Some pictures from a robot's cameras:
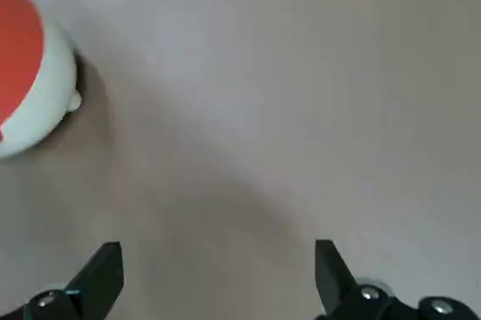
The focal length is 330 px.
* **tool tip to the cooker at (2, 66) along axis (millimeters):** 132
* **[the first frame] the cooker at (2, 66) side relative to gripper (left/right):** left
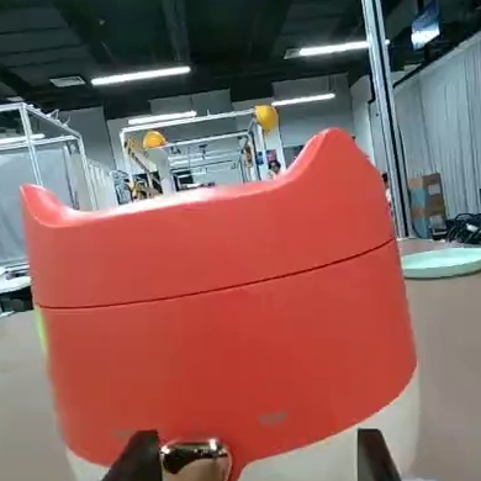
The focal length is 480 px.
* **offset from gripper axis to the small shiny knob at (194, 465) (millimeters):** 23 left, then 10 down
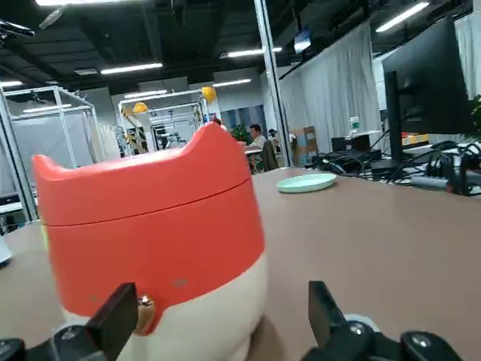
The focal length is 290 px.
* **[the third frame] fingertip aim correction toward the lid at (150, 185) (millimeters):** 46 left, then 50 up
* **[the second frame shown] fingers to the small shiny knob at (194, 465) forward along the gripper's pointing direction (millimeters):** 6
